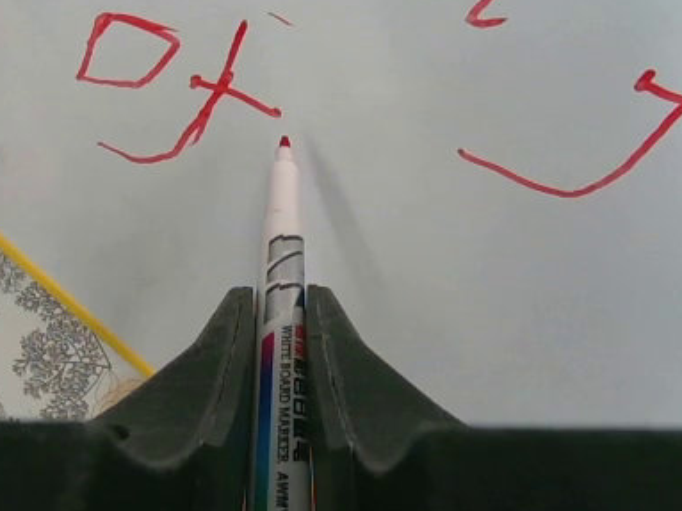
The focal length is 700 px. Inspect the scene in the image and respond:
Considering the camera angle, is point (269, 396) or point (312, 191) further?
point (312, 191)

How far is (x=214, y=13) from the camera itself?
0.20 m

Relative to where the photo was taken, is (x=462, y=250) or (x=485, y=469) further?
(x=462, y=250)

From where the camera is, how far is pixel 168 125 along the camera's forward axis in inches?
8.69

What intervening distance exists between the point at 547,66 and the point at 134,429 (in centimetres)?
15.0

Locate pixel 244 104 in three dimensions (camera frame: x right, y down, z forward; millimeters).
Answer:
(-30, -46, 211)

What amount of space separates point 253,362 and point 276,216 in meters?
0.05

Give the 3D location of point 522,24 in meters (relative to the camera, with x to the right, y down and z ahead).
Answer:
(0.047, -0.060, 0.182)

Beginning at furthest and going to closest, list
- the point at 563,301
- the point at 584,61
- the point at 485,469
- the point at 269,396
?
1. the point at 563,301
2. the point at 584,61
3. the point at 269,396
4. the point at 485,469

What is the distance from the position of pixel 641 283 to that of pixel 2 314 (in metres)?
0.28

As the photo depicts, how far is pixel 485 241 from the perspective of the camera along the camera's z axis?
21.1 cm

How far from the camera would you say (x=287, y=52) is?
201 mm

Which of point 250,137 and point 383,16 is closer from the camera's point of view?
point 383,16

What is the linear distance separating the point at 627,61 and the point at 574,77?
0.043 feet

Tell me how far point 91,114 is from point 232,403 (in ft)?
0.55

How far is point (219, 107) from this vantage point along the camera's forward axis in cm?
21.4

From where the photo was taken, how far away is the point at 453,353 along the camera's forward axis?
0.23 meters

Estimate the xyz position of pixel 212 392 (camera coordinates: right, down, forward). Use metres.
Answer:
(-0.017, 0.018, 0.091)

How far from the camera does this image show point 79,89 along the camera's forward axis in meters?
0.22

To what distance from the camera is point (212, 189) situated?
0.23 m

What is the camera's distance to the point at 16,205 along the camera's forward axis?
251 mm

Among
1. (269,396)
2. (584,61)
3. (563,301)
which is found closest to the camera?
(269,396)
